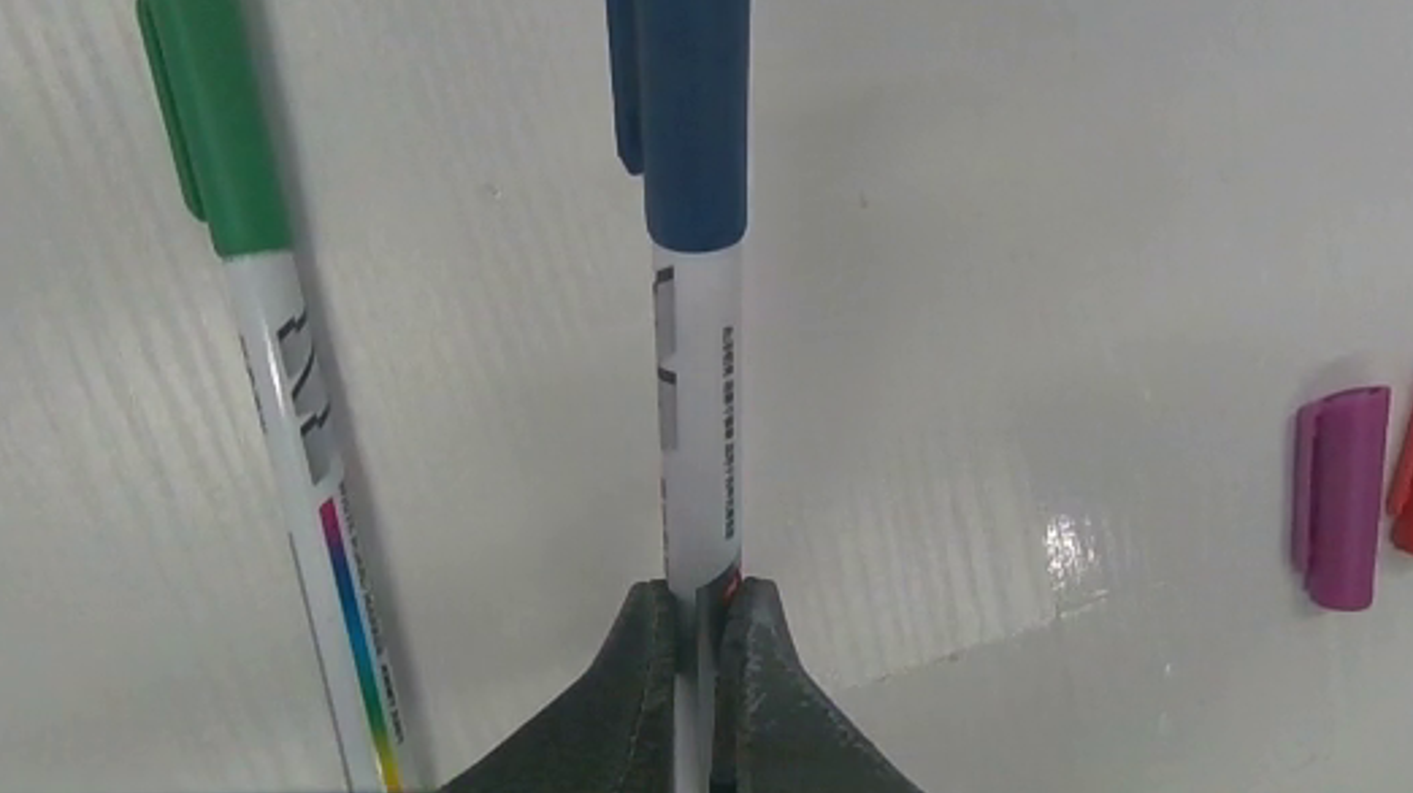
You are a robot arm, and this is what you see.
> If the blue cap at x=691, y=25 were pushed straight toward the magenta cap at x=1338, y=502, which way would it move from the camera's view, left or right?
right
> A rope from the camera is just long enough to reach the blue cap at x=691, y=25. Would it reach the magenta cap at x=1338, y=502 too?
no
> If a laser pointer's dot moved from the blue cap at x=691, y=25 to the green-capped pen at x=272, y=350 on a screen displaying this picture, would it travel right or left?
left
> To slide the magenta cap at x=1338, y=502 toward the green-capped pen at x=272, y=350, which way should I push it, right or left, from the camera's view?
left
> For a loop over y counting up from 0 in top-left-origin pixel coordinates, which is reached first, the blue cap at x=691, y=25 or the magenta cap at x=1338, y=502?
the blue cap
> Towing the magenta cap at x=1338, y=502 and the blue cap at x=691, y=25 away from the lens together, is the blue cap at x=691, y=25 the trailing one?
yes
